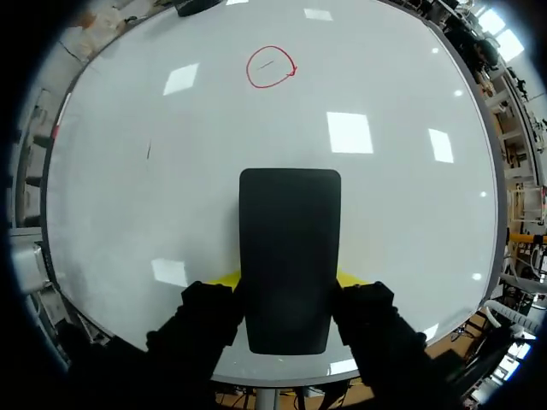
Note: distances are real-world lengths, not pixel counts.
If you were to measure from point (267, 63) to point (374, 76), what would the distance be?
3.99 inches

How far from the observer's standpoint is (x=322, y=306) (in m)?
0.08

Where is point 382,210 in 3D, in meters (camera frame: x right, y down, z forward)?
(0.074, 0.004, 0.122)

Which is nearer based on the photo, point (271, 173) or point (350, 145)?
point (271, 173)

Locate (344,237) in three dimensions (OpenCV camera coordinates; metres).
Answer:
(0.043, 0.023, 0.122)

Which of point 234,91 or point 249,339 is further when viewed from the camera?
point 234,91

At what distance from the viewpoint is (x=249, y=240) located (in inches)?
3.25

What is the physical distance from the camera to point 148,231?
11.9 cm

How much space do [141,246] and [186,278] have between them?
5.3 cm

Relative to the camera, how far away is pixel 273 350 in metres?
0.08

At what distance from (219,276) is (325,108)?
0.15 metres

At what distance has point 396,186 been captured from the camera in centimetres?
12.2

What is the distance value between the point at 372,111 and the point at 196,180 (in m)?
0.15

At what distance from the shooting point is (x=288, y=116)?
0.12m

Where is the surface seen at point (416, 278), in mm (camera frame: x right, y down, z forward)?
(121, 66, 122)

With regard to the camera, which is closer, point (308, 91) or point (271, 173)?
point (271, 173)

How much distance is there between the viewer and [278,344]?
8.3 cm

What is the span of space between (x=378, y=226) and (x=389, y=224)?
11 mm

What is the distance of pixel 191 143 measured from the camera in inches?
4.76

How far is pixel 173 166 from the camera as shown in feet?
0.40

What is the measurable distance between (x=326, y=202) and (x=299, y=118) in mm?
75
